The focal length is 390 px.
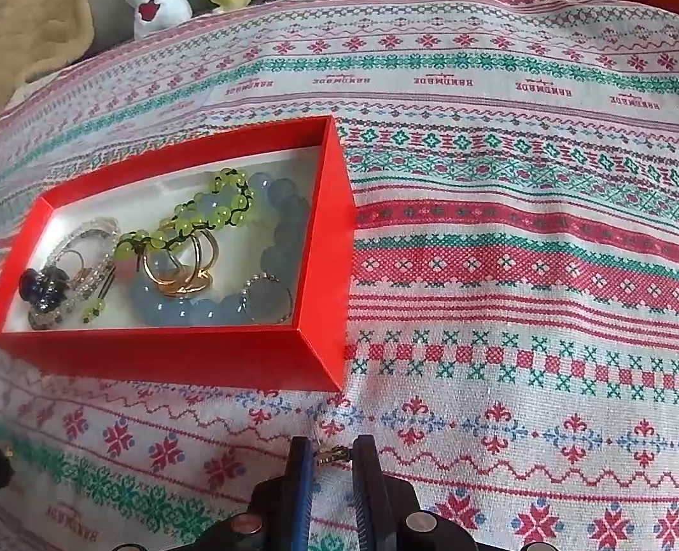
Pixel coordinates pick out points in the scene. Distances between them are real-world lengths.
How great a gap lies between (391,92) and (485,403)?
215 millimetres

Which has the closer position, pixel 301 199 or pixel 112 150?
pixel 301 199

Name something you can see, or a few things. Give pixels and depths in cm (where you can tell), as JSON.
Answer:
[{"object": "blue bead bracelet", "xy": [268, 232]}, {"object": "beige blanket", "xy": [14, 29]}, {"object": "red box", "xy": [179, 356], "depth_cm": 12.0}]

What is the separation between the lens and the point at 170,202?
16.8cm

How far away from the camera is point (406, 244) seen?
174 mm

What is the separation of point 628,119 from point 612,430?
0.22 metres

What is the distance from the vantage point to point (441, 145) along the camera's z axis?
8.50 inches

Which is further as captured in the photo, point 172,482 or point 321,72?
point 321,72

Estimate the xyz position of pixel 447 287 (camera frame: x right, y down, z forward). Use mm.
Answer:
(44, 4, 158)

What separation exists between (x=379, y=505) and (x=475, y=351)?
7.6 centimetres

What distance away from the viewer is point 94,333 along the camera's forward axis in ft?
0.37

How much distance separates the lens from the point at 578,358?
125 millimetres

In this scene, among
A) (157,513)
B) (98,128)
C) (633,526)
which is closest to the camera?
(633,526)

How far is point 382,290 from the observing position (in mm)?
166

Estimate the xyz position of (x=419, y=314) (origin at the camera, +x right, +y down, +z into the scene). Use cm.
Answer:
(3.2, 1.5, 15.4)

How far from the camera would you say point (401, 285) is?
16.5 centimetres

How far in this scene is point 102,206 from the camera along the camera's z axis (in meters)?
0.18

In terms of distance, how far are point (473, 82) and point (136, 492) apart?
310mm
